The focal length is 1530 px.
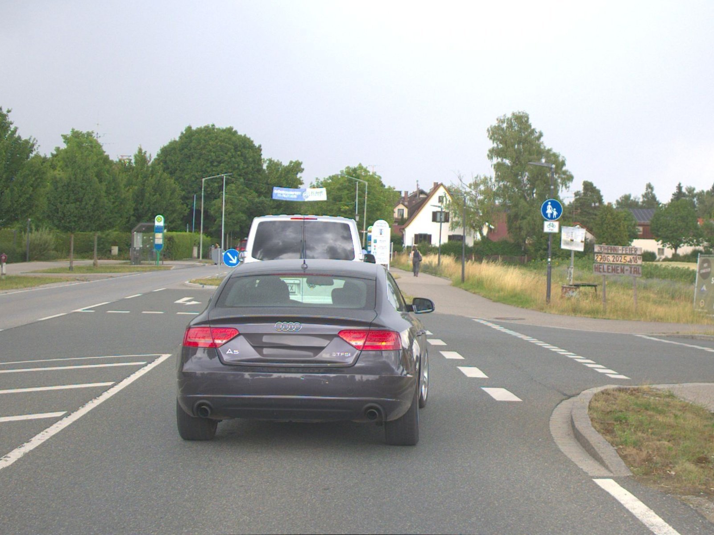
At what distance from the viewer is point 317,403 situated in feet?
34.0

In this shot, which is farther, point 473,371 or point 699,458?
point 473,371

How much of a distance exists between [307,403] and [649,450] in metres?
2.55

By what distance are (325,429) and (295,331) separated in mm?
769

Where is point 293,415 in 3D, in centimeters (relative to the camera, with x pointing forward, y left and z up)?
(1040, 43, -100)

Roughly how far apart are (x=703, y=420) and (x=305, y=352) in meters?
5.15

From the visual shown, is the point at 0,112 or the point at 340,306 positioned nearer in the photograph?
the point at 340,306

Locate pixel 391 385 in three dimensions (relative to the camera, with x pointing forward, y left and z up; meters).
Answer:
(10.48, -0.23, -0.81)

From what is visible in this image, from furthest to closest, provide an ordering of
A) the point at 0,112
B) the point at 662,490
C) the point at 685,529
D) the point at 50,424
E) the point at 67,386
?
the point at 0,112 → the point at 67,386 → the point at 50,424 → the point at 662,490 → the point at 685,529

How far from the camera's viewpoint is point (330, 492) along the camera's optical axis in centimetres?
939

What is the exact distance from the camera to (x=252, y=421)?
10.4 meters

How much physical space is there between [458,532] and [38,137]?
2092 inches

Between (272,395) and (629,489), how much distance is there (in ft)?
8.15

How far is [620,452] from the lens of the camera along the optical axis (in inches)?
428

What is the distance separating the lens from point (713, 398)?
56.3ft

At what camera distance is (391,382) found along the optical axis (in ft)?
34.5

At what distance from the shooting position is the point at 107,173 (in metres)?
78.4

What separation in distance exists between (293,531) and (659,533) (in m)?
1.94

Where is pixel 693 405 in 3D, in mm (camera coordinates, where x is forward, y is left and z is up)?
(16044, -3516, -1429)

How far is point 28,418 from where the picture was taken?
42.6ft

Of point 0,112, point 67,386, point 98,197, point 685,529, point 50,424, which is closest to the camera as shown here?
point 685,529

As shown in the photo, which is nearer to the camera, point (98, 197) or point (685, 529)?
point (685, 529)

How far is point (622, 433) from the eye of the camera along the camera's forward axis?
39.9ft
